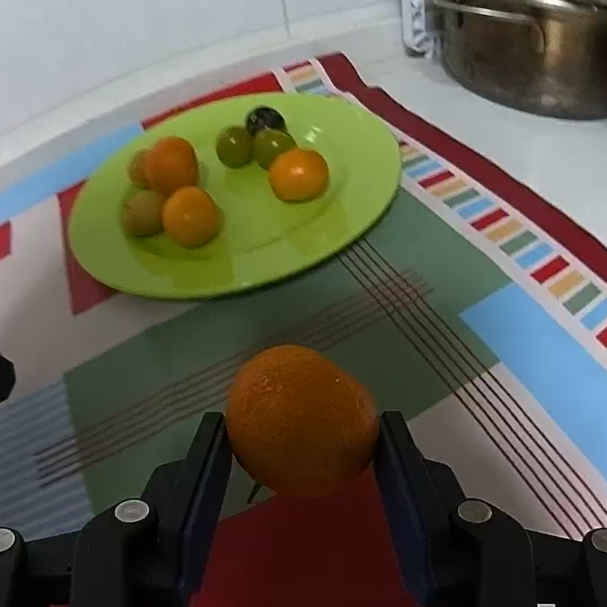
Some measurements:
Between the plate located at column 267, row 239 and the orange located at column 301, row 418, the lens is nearest to the orange.
Width-wise, the orange located at column 301, row 418 comes in at 38mm.
The camera's distance to the steel pot located at column 521, row 46 comes out to 293mm.
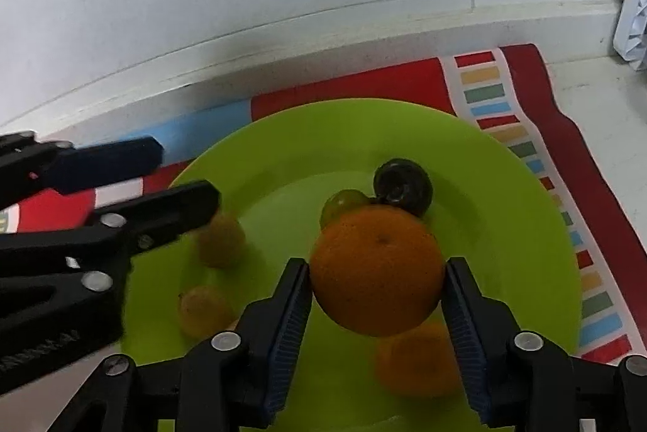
Between the dark fruit located at column 403, row 186 and the orange located at column 375, row 263, the lens is nearest to the orange.
